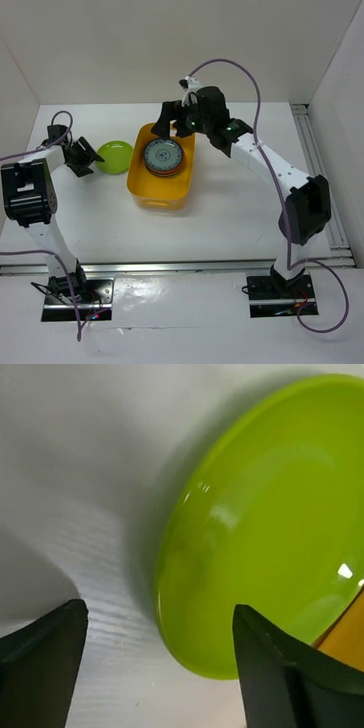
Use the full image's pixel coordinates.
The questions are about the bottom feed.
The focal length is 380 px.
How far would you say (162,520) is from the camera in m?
0.150

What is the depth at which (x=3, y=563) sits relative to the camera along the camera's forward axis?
0.123m

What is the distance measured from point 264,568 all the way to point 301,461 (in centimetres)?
5.3

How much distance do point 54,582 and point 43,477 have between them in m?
0.039

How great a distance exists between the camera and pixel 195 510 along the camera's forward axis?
0.477 ft

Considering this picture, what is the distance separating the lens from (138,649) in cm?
17.3

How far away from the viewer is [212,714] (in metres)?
0.230

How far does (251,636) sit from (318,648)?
0.173 meters

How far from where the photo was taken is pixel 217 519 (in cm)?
15.8

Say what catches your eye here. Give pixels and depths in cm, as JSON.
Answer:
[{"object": "lime green plate", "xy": [288, 515], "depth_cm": 18.1}]

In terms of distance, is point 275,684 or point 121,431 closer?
point 275,684

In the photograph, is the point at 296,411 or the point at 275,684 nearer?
the point at 275,684

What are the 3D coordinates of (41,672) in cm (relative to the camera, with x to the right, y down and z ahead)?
(-3.8, 3.5, 10.1)

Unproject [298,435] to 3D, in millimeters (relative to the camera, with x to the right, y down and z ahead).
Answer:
(47, -45, 159)

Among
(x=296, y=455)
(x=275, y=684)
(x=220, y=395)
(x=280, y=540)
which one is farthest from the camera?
(x=280, y=540)

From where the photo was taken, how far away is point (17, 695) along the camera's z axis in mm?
85

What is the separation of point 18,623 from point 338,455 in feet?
0.509

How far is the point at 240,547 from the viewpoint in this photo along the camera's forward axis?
17.3 cm
